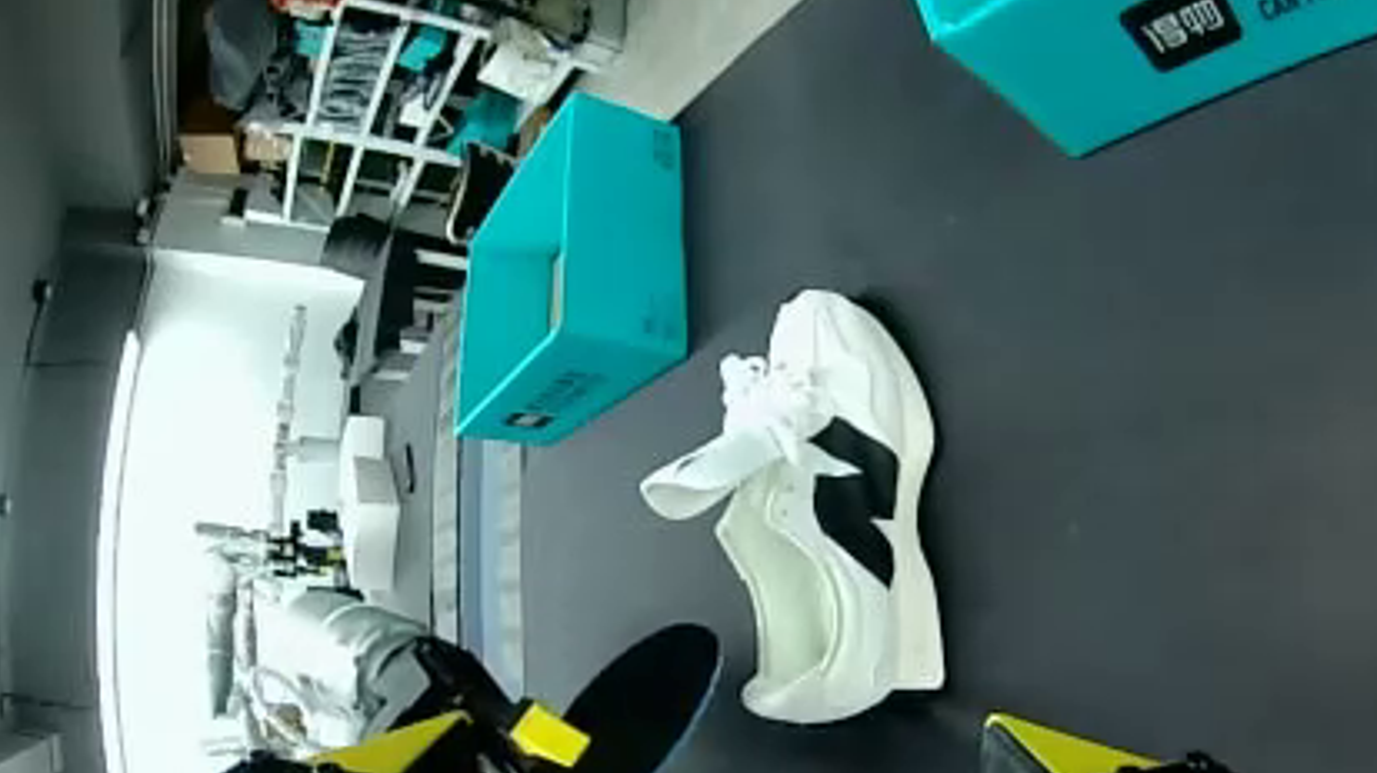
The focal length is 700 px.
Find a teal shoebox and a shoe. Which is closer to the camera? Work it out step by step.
Teal shoebox: pixel (581, 268), depth ≈ 62.7 cm
Shoe: pixel (818, 461), depth ≈ 41.4 cm
Compare the depths: 41.4 < 62.7
Closer to the camera: shoe
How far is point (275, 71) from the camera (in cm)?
257.8
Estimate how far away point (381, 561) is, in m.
2.053
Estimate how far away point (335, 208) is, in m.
3.971
